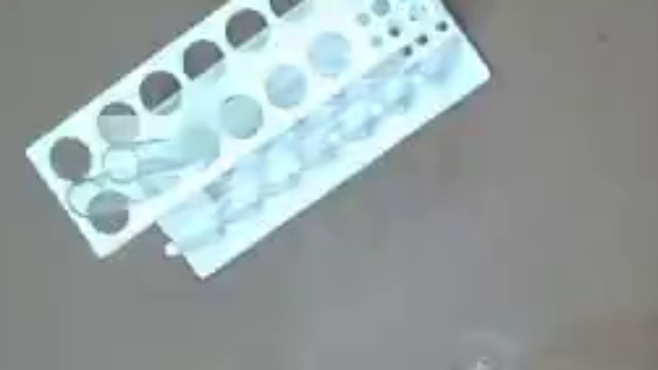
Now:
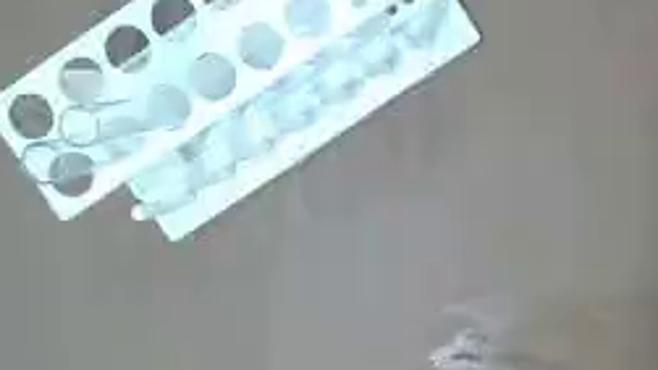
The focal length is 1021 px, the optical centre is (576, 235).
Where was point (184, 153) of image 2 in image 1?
[211, 192]
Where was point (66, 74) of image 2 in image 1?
[104, 118]
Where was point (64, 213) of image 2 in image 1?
[100, 250]
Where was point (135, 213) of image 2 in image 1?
[166, 250]
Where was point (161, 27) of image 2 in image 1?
[192, 72]
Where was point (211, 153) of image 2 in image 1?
[237, 191]
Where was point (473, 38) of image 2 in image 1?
[484, 76]
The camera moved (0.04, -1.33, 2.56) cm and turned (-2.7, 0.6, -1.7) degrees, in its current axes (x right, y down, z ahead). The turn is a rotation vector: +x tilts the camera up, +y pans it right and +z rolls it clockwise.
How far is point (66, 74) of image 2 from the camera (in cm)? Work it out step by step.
In image 1: (104, 118)
Lens distortion: small
Without the rotation = (104, 118) rotated by (2.7, -0.6, 1.7) degrees = (92, 54)
Parallax in x = 92 − 66 = 26 px
Pixels from centre = 92 − 576 = -484 px
Depth = (focal length × move right − pixels from centre × move ahead) / parallax = (1021 × 0.04 − (-484) × 2.56) / 26 = (40.84 − (-1239.04)) / 26 = 1279.88 / 26 = 49.2 cm
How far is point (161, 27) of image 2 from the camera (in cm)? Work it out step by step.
In image 1: (192, 72)
Lens distortion: small
Without the rotation = (192, 72) rotated by (2.7, -0.6, 1.7) degrees = (182, 10)
Parallax in x = 182 − 161 = 21 px
Pixels from centre = 182 − 576 = -394 px
Depth = (focal length × move right − pixels from centre × move ahead) / parallax = (1021 × 0.04 − (-394) × 2.56) / 21 = (40.84 − (-1008.64)) / 21 = 1049.48 / 21 = 50.0 cm
